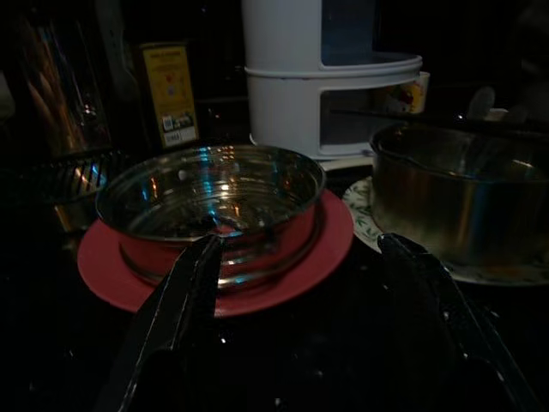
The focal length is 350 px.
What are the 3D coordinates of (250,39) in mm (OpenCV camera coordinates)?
(-34, -199, 426)

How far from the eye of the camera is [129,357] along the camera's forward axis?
2.48 inches

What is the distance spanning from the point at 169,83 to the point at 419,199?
390 millimetres

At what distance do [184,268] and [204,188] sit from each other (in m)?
0.24

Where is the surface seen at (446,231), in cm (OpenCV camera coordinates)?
(11.6, 1.9, 24.0)

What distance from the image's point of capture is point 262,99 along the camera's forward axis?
0.44 metres

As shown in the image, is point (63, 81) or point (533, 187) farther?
point (63, 81)

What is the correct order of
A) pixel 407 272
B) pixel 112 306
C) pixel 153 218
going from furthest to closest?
1. pixel 153 218
2. pixel 112 306
3. pixel 407 272

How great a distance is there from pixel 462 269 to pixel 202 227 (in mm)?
199

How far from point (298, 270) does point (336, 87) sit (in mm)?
241

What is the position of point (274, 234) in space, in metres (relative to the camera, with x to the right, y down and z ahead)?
(-0.002, 0.019, 0.215)

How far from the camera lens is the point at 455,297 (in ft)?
0.25

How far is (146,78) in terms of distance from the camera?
18.41 inches

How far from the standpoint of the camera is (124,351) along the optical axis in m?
0.07

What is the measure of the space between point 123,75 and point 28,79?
0.308 ft

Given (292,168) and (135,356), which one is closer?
(135,356)

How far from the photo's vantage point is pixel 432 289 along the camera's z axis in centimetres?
7.7

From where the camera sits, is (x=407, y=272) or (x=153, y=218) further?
(x=153, y=218)

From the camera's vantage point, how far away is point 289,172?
306mm

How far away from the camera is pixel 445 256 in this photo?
0.25 m

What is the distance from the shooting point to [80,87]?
14.66 inches

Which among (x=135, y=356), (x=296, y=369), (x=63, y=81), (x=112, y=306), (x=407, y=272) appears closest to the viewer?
(x=135, y=356)
